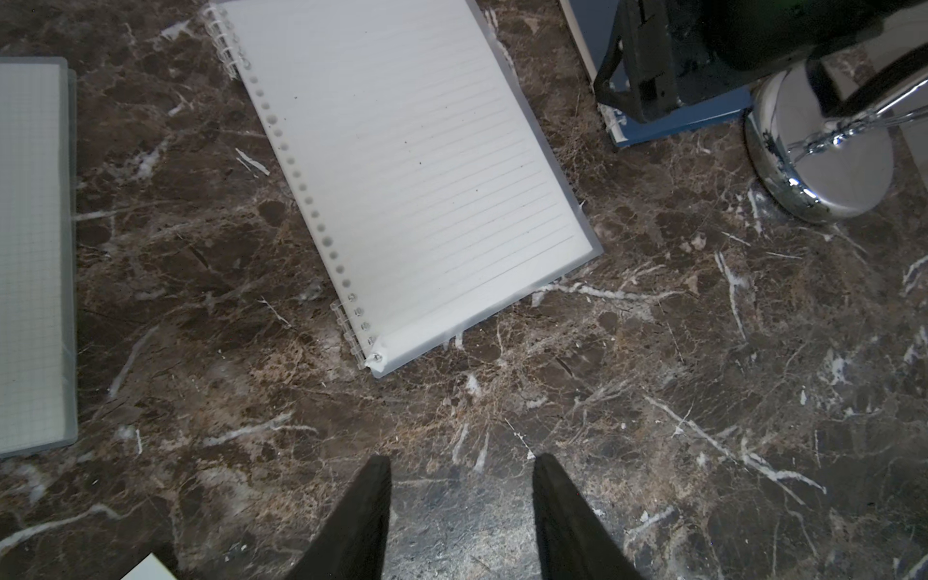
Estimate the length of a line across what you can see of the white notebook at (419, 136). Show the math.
Physical span ≈ 18.9 cm
Endpoints: (291, 192), (522, 92)
Span in pixels = sqrt((522 - 291)^2 + (192 - 92)^2) = 252 px
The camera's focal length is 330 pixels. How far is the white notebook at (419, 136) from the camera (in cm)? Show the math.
Depth = focal length * physical span / span in pixels = 330 * 18.9 / 252 = 24.7 cm
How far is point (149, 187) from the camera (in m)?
0.200
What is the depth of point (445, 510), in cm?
20.4
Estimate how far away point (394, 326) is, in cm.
20.5
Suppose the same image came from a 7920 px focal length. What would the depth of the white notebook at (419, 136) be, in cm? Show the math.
Depth = focal length * physical span / span in pixels = 7920 * 18.9 / 252 = 594.0 cm
